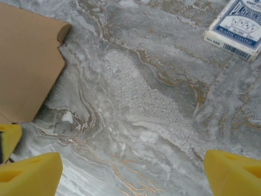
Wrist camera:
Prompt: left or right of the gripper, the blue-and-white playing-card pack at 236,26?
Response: Looks like right.

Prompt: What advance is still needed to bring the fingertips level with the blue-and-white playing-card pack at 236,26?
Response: 14.3 cm forward.

